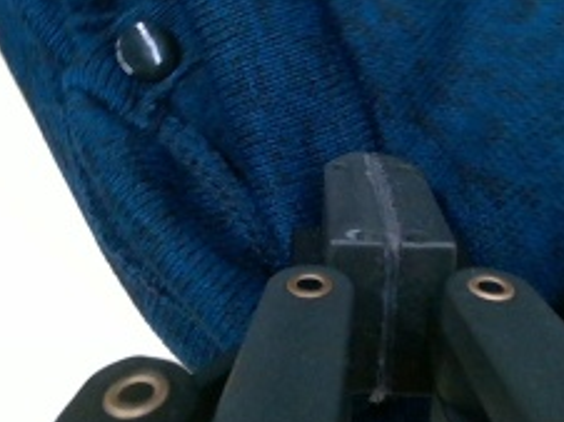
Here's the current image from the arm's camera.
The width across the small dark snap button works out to 1.3 centimeters.
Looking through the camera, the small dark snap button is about 12.4 centimeters away.
